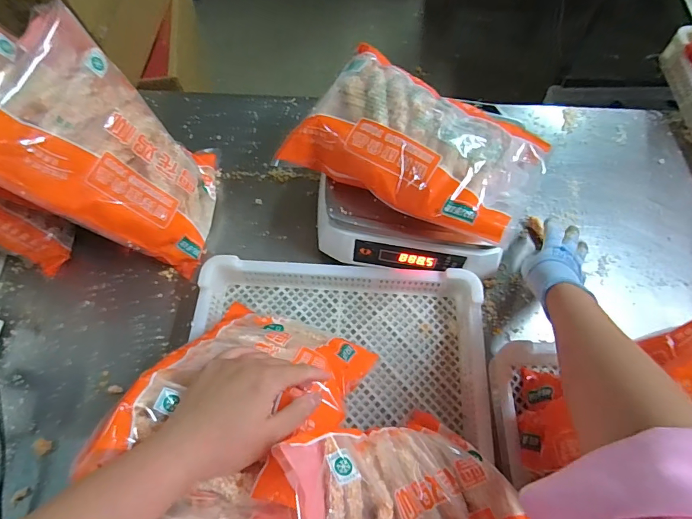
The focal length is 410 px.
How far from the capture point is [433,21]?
2140 mm

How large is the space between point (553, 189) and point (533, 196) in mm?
44

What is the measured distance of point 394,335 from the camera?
583 mm

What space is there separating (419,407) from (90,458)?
373 millimetres

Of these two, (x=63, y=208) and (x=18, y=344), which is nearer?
(x=63, y=208)

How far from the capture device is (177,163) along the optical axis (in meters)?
0.578

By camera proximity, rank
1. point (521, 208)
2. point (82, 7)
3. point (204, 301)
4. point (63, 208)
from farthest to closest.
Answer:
point (82, 7) → point (521, 208) → point (204, 301) → point (63, 208)

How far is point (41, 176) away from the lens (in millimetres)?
453

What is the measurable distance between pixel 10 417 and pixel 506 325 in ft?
2.249

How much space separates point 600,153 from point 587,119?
0.080 meters

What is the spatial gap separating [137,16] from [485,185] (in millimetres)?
1036

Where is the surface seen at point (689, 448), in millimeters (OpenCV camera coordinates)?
(205, 113, 242)

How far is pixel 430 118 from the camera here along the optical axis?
0.508 meters

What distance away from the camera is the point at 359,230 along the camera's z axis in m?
0.560

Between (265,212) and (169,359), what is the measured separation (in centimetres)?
31.4

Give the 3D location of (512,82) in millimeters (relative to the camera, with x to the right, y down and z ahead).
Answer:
(780, -827, 1899)

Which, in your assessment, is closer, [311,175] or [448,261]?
[448,261]

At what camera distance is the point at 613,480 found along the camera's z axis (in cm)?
24.8

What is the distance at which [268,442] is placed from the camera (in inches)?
12.76

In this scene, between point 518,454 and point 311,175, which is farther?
point 311,175

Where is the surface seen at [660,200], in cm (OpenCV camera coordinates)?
(52.9, -9.9, 68.3)

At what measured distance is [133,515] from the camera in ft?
0.921

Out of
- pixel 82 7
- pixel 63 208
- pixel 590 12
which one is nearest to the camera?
pixel 63 208
